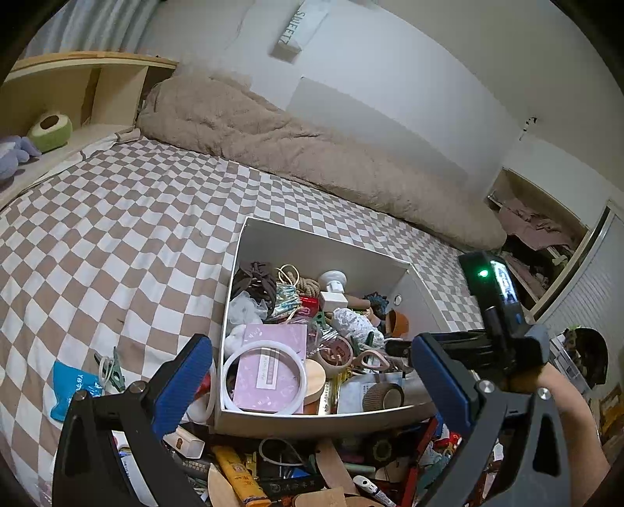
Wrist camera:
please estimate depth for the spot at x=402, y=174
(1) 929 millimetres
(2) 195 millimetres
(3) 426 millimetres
1

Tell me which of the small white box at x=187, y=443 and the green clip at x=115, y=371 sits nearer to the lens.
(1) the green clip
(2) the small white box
2

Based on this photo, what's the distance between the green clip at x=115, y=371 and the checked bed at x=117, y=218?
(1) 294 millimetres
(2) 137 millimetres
1

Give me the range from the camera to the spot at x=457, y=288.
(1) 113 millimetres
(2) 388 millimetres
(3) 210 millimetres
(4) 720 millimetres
4

